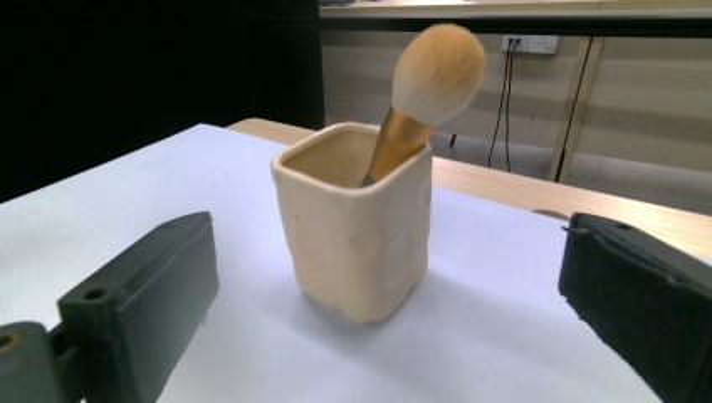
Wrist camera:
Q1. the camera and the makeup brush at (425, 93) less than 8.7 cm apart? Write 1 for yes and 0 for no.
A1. 0

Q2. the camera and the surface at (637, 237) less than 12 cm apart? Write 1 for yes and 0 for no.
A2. 1

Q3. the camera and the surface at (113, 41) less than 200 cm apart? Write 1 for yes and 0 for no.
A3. 1

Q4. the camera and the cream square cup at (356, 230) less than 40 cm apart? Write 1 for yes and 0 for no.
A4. 1

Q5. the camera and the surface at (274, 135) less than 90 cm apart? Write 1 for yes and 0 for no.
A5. 1

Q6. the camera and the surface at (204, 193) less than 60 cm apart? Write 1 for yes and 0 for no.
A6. 1

